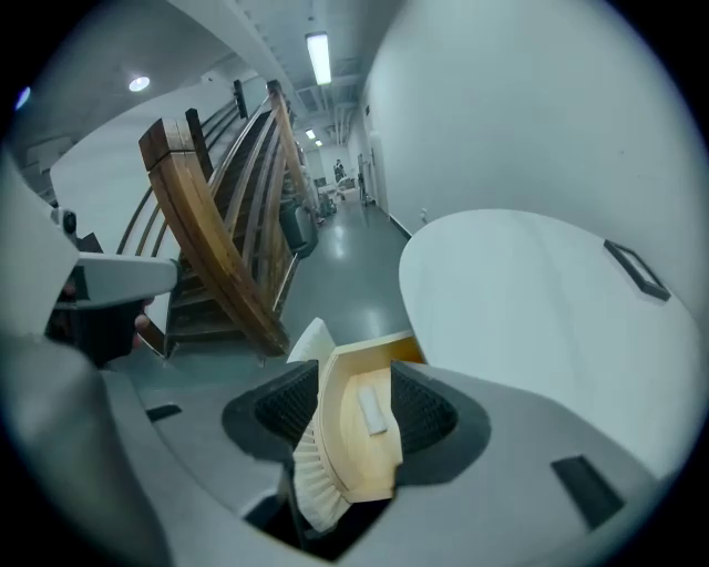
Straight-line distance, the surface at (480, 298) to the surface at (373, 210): 3.27m.
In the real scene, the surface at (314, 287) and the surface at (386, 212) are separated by 1.96m, point to point.
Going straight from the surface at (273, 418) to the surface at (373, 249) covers 1.86m.
